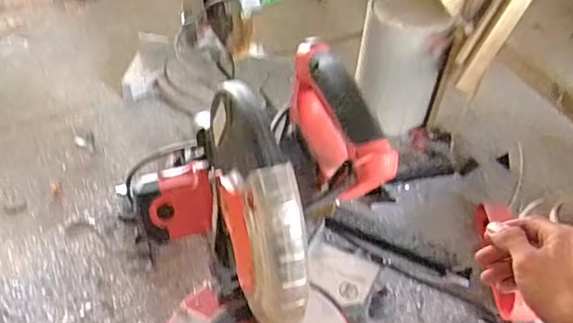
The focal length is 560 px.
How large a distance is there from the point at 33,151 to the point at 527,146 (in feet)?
3.174

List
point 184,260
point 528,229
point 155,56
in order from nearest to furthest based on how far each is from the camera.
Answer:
point 528,229, point 184,260, point 155,56

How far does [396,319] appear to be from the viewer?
2.828ft

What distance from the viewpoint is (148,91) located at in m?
1.189

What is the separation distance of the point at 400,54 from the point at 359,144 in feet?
1.917

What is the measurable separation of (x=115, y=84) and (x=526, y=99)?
2.817 feet

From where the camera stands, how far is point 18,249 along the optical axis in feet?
2.985

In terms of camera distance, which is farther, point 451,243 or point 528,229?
point 451,243

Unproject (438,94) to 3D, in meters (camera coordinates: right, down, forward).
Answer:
(0.285, -0.120, 1.110)

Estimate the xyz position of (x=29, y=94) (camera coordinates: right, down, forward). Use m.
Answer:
(-0.529, -0.134, 1.157)

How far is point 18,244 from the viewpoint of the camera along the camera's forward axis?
0.916 meters

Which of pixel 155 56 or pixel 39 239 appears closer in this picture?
pixel 39 239

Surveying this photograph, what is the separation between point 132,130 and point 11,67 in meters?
0.327

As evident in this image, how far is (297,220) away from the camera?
49.6cm

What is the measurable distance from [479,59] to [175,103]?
1.912 feet

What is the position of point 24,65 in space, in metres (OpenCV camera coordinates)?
(-0.569, -0.203, 1.227)

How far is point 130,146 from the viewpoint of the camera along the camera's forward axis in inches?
42.98

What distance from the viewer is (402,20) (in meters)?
1.115

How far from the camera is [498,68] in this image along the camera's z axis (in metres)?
1.264

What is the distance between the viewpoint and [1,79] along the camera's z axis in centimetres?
117.9

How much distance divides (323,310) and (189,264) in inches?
9.93

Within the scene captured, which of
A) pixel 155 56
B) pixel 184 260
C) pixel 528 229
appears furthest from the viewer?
pixel 155 56
